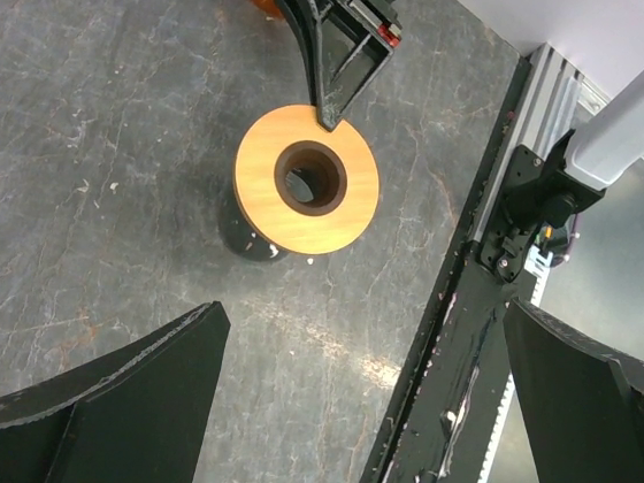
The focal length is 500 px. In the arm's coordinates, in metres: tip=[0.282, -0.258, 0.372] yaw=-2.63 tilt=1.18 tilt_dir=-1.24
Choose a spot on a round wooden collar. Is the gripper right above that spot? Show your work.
Round wooden collar: pixel (313, 224)
Going straight down, the gripper lands at: (207, 361)
Offset right in the picture ≈ 0.054 m
Offset up in the picture ≈ 0.100 m
Picture right, in the arm's axes = (cos(yaw), sin(yaw)) = (cos(-2.63), sin(-2.63)) = (-0.872, -0.490)
Picture up, in the arm's axes = (-sin(yaw), cos(yaw)) = (0.490, -0.872)
Move = offset right × picture right + offset up × picture up = 0.054 × (-0.872, -0.490) + 0.100 × (0.490, -0.872) = (0.002, -0.114) m
New position = tip + move = (0.282, -0.258) + (0.002, -0.114) = (0.284, -0.372) m
Distance to move = √(0.002² + (-0.114)²) = 0.114 m
Lined up (within 0.02 m)? 0.114 ≥ 0.02, so no
